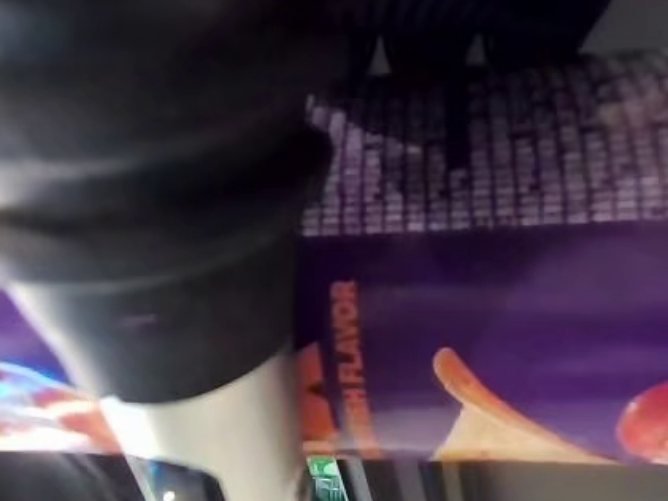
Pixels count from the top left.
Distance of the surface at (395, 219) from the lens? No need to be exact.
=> about 0.07 meters
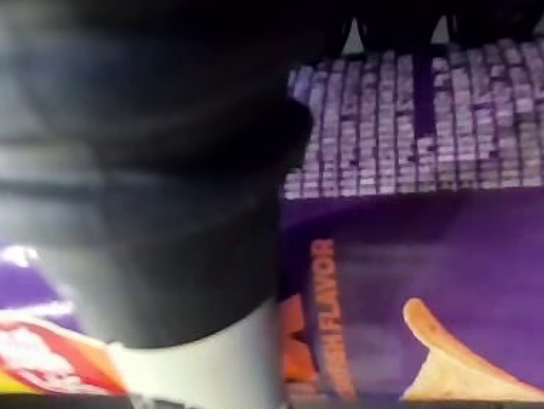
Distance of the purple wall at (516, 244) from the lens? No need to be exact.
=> about 0.07 meters
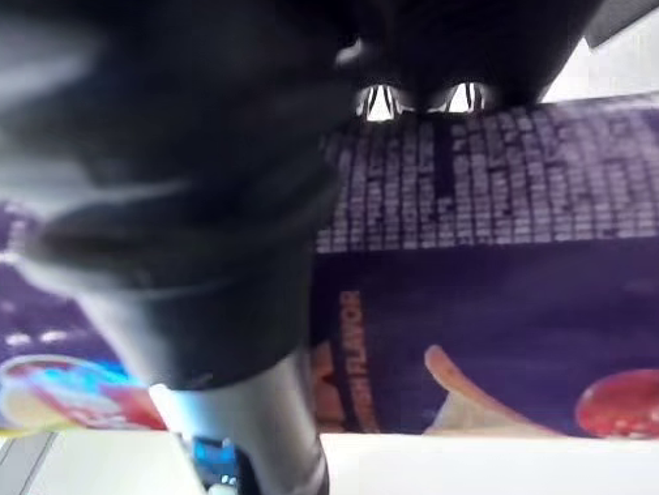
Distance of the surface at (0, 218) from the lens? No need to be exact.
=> about 0.08 meters
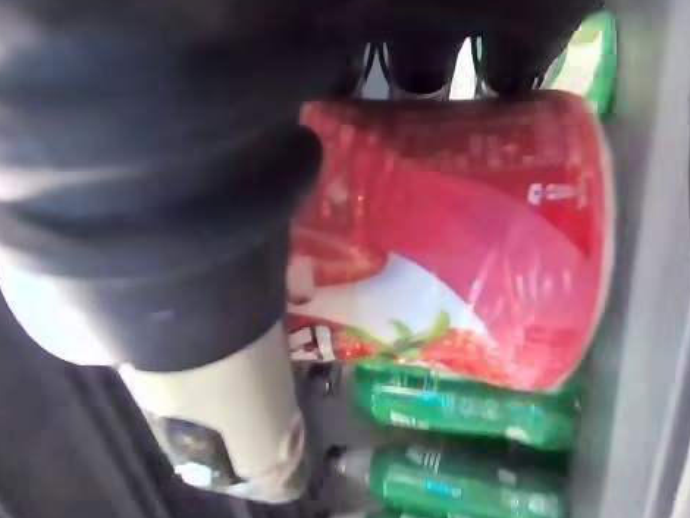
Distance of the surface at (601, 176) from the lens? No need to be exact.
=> about 0.09 meters
